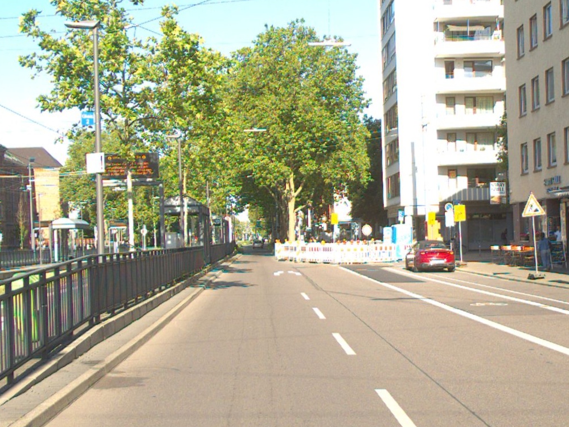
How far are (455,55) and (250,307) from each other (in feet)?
176

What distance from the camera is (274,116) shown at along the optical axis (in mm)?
79605

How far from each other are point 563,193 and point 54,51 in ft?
78.1

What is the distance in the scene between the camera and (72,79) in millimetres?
19356

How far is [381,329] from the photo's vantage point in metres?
16.1

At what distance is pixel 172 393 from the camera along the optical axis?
371 inches

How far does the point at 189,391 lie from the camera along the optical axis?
962 cm

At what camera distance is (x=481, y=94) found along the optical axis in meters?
72.9

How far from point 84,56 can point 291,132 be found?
59.9 meters

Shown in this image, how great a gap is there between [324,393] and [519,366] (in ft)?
10.4

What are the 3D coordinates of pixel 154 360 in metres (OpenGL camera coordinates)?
(-1.70, -1.84, -12.27)

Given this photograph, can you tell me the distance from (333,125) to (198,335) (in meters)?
63.9

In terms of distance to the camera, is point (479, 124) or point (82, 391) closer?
point (82, 391)

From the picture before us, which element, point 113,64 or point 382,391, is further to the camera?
point 113,64

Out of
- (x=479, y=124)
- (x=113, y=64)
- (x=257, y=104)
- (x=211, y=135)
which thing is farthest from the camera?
(x=257, y=104)

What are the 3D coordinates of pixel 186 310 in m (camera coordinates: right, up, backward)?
(-2.17, -2.07, -20.71)

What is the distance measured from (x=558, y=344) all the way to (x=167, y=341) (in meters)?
6.02

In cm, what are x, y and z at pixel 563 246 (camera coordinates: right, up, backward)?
(1180, -133, -3807)

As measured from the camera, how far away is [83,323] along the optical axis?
12683 mm

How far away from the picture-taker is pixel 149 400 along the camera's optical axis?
9180 mm

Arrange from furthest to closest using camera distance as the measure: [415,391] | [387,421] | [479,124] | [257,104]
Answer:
[257,104] > [479,124] > [415,391] > [387,421]

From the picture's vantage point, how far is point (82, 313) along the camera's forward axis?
1259cm

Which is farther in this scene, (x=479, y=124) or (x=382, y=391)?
(x=479, y=124)
